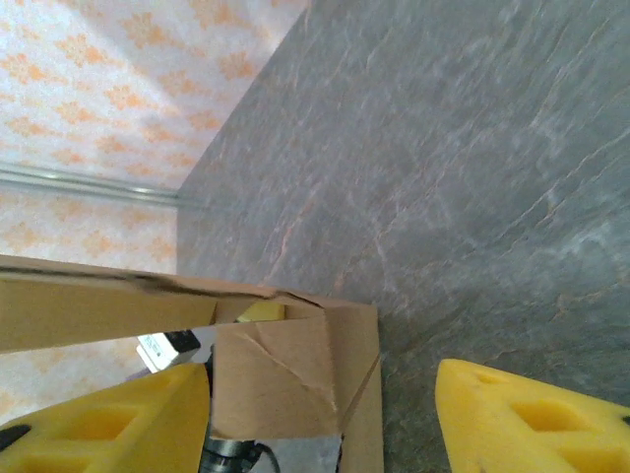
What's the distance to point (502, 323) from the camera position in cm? 22.7
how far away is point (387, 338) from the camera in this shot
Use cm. 30.2
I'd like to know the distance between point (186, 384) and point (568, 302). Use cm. 19.7
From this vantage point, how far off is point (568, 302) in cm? 19.9
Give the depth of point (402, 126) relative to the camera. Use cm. 31.2
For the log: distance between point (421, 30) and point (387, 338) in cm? 24.6
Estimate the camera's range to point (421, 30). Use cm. 30.4
